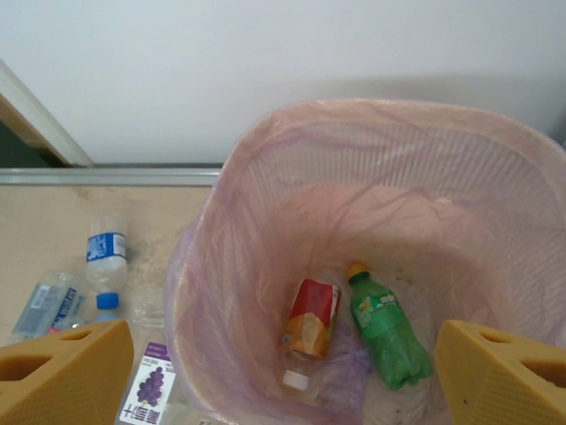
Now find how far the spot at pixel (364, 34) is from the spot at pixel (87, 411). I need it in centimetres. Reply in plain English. The 3D distance between the spot at pixel (87, 411) and the spot at pixel (364, 34) comes to 51.4 cm.
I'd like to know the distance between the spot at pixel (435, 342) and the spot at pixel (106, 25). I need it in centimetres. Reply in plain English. The real-world distance between the spot at pixel (435, 342) and the spot at pixel (106, 25) is approximately 64.0 cm.
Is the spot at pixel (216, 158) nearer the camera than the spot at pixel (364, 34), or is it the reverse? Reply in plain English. In the depth comparison of the spot at pixel (216, 158) and the spot at pixel (364, 34), the closer one is the spot at pixel (364, 34).
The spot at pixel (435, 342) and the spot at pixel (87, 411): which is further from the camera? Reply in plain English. Out of the spot at pixel (435, 342) and the spot at pixel (87, 411), the one further from the camera is the spot at pixel (435, 342).
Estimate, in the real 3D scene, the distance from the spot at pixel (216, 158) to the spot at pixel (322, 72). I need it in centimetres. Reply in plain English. In the real scene, the spot at pixel (216, 158) and the spot at pixel (322, 72) are separated by 30.8 cm, point to point.
